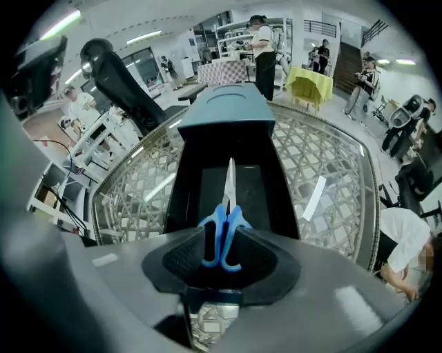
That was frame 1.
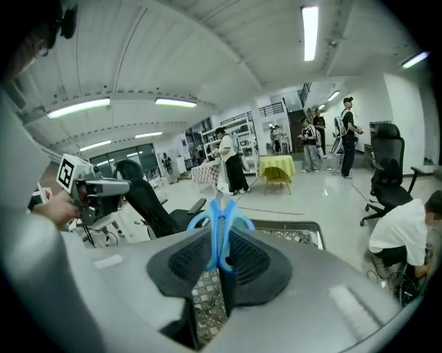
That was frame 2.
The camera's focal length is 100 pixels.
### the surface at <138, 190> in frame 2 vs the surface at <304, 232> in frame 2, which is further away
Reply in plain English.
The surface at <138, 190> in frame 2 lies farther out.

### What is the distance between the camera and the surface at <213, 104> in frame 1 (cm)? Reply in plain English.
The camera is 18.0 cm from the surface at <213, 104> in frame 1.

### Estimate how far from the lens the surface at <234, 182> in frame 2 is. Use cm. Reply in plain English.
I'd say 236.3 cm.

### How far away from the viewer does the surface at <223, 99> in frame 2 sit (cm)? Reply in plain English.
The depth is 320.6 cm.

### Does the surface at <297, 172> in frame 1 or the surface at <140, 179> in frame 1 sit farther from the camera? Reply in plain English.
That would be the surface at <140, 179> in frame 1.

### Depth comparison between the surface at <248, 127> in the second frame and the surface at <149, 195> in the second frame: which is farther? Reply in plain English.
The surface at <248, 127> in the second frame, by depth.

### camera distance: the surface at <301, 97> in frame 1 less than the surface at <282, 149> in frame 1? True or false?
False

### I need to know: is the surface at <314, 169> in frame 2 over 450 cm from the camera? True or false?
False

